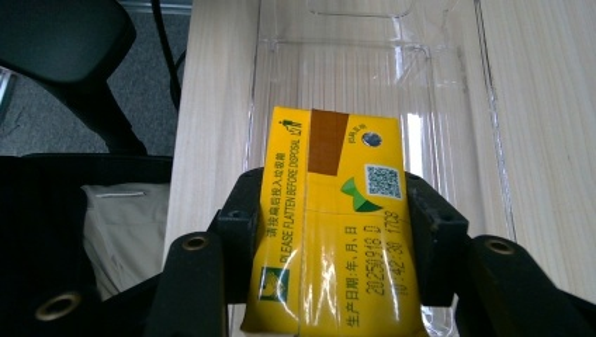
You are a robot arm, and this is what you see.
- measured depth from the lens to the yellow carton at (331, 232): 8 centimeters
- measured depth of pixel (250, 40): 30 centimeters
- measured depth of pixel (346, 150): 9 centimeters
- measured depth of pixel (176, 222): 24 centimeters
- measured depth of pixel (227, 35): 30 centimeters
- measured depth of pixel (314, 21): 30 centimeters
